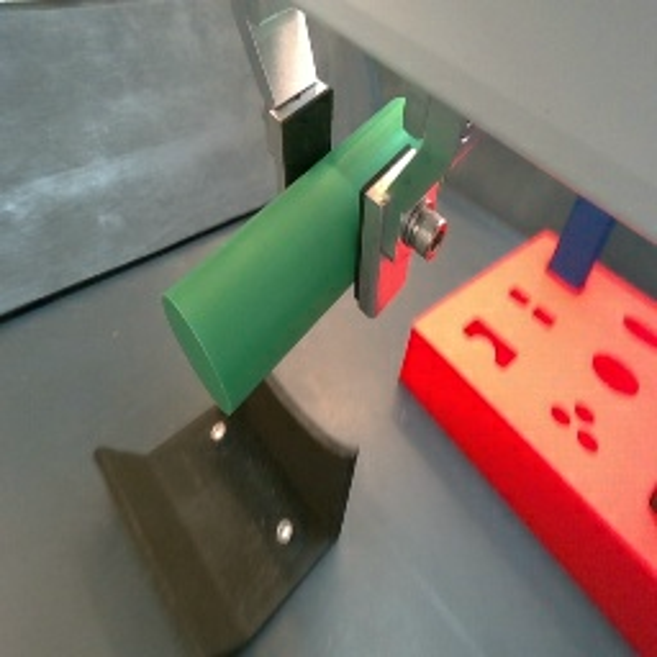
**Question:** What's nearer the camera in this picture, the spot at pixel [396, 632] or the spot at pixel [542, 101]? Answer in a sentence.
**Answer:** The spot at pixel [542, 101] is nearer.

**Question:** Ranking the spot at pixel [519, 571] and the spot at pixel [224, 80] by distance from the camera, which comes out farther? Answer in a sentence.
**Answer:** It would be the spot at pixel [224, 80].

**Question:** How far do you reckon the spot at pixel [542, 101] is from the spot at pixel [283, 183]? Tell me briefly.
**Answer:** Somewhere around 10.1 cm.

